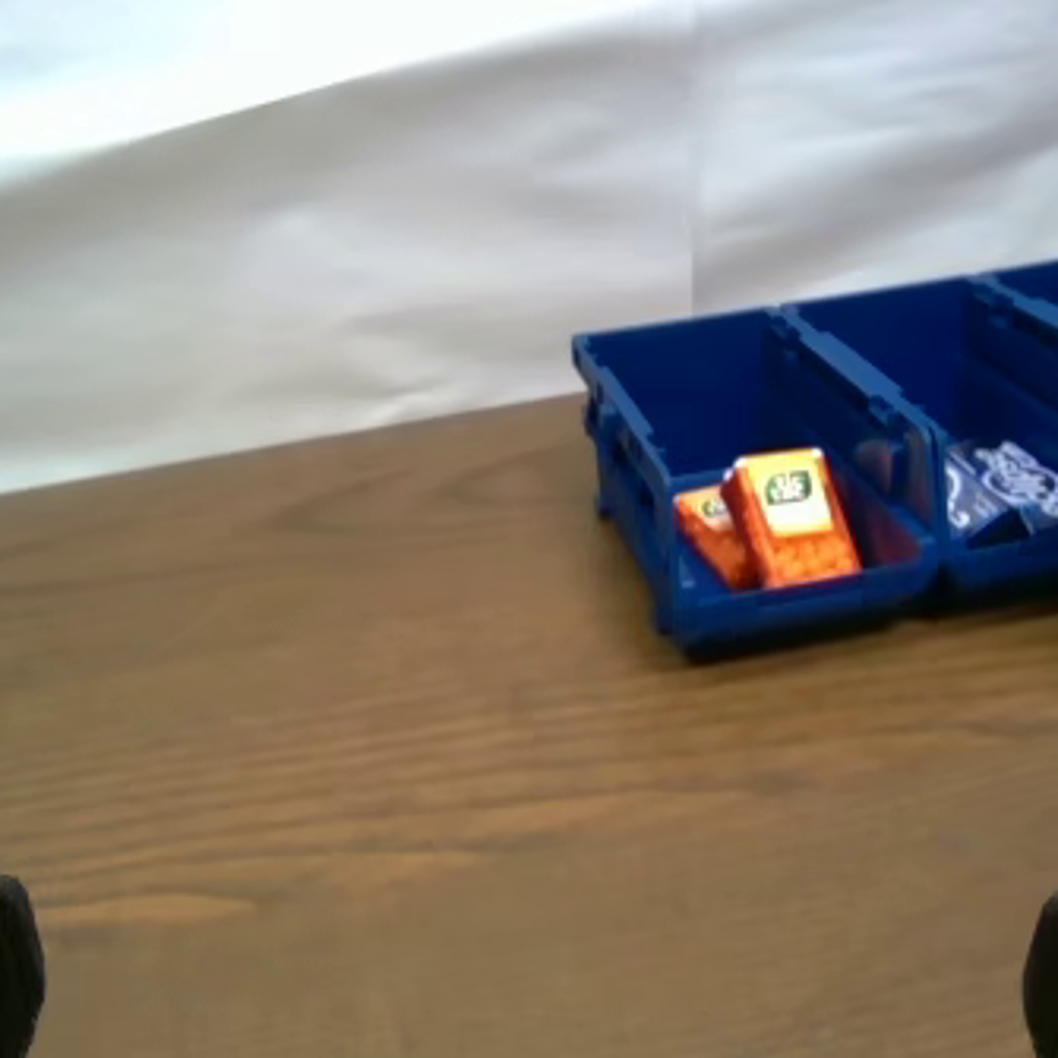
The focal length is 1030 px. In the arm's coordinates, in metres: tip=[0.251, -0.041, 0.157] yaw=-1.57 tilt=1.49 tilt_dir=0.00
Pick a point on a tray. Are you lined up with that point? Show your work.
Tray: at (626, 443)
Where the gripper would land, going straight down: below the picture
Gap right in the picture ≈ 0.018 m
Gap up in the picture ≈ 0.309 m
Picture right, in the arm's axes = (cos(yaw), sin(yaw)) = (cos(-1.57), sin(-1.57)) = (0.001, -1.000)
Picture up, in the arm's axes = (-sin(yaw), cos(yaw)) = (1.000, 0.001)
Move = gap right × picture right + gap up × picture up = 0.018 × (0.001, -1.000) + 0.309 × (1.000, 0.001) = (0.309, -0.018) m
Target = tip + move = (0.251, -0.041) + (0.309, -0.018) = (0.560, -0.059) m
Length of the move = √(0.309² + (-0.018)²) = 0.310 m
Lined up (within 0.02 m)? 0.310 ≥ 0.02, so no
